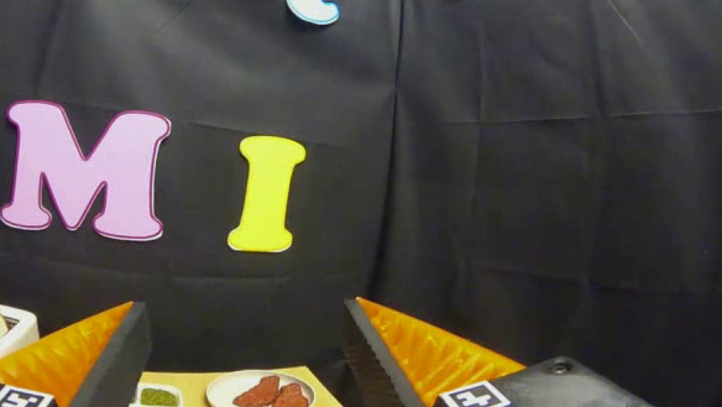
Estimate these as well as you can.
**Question:** Tell me the distance from the viewpoint to the point at (497, 40). Use centimeters.
**Answer:** about 89.3 centimeters

**Question:** Straight-line distance, the point at (271, 94) to the point at (497, 40)? Use centimeters.
**Answer:** about 59.8 centimeters

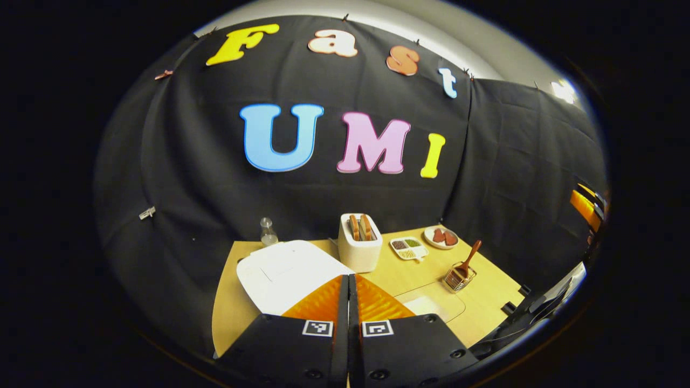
**Question:** Tell me the distance from the viewpoint to the white toaster seen at (360, 243). Use centimeters.
**Answer:** about 53.6 centimeters

**Question:** Straight-line distance, the wooden spoon seen at (474, 249) to the white toaster seen at (360, 243)? Use centimeters.
**Answer:** about 41.1 centimeters

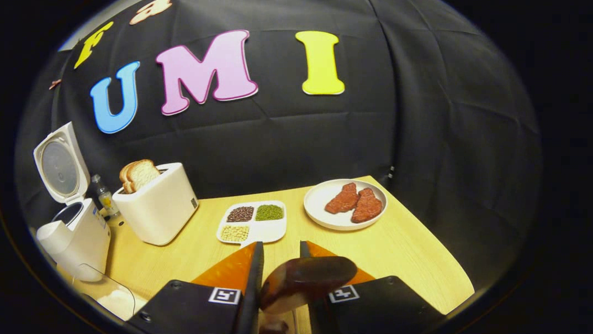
**Question:** Tell me the distance from the viewpoint to the spoon seen at (306, 283). Use centimeters.
**Answer:** about 5.6 centimeters

**Question:** Straight-line distance, the white toaster seen at (157, 210) to the spoon seen at (306, 283)? Use centimeters.
**Answer:** about 39.7 centimeters

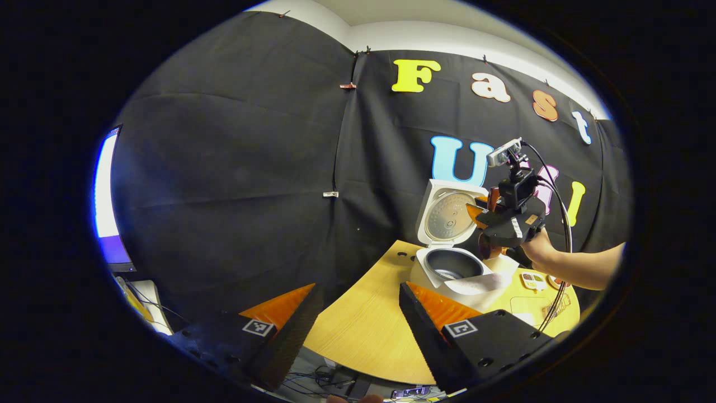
**Question:** Tell me the distance from the viewpoint to the wooden table seen at (363, 330). Use centimeters.
**Answer:** about 35.3 centimeters

**Question:** Straight-line distance, the white rice cooker seen at (447, 268) to the point at (276, 196)? Use centimeters.
**Answer:** about 74.1 centimeters

